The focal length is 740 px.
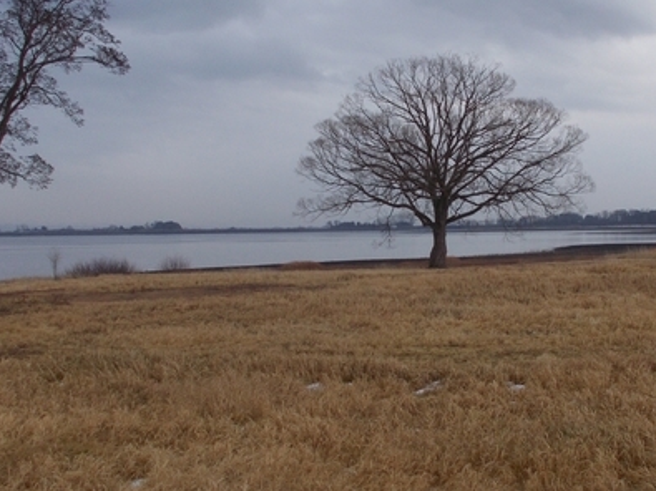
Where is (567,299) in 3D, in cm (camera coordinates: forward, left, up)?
(1660, -558, -126)

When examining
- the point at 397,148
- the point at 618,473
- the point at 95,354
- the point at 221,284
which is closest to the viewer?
the point at 618,473

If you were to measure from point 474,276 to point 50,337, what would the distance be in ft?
40.0

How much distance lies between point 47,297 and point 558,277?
14.8 metres

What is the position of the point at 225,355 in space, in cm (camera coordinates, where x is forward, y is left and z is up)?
(1122, 146, -162)

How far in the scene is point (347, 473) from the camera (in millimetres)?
5887

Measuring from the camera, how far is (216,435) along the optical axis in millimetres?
7250

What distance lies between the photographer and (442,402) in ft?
26.2

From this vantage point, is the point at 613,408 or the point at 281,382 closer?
the point at 613,408

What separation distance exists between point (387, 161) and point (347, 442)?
2884 centimetres

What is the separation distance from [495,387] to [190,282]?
18.8m

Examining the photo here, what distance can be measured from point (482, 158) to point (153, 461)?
30.7 metres

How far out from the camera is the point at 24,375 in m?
10.3

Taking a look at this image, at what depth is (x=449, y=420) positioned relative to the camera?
287 inches

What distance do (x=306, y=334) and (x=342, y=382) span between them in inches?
163

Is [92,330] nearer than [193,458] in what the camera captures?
No

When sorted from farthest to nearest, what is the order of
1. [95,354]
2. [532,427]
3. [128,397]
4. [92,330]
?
[92,330] > [95,354] > [128,397] > [532,427]

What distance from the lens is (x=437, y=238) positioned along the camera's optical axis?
35565mm

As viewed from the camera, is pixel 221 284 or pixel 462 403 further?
pixel 221 284

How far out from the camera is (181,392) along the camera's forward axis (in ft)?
29.1

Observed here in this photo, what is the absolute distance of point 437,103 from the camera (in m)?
35.6

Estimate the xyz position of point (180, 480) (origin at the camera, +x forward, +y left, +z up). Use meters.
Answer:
(5.77, 1.07, -1.76)

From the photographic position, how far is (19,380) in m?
10.0
